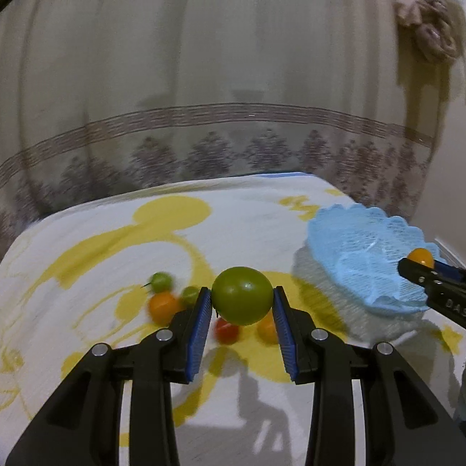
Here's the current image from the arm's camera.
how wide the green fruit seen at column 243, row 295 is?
It's about 32 millimetres across.
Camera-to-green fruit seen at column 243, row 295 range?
The camera is 108 millimetres from the green fruit seen at column 243, row 295.
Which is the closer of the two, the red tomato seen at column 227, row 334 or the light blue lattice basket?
Closer: the red tomato
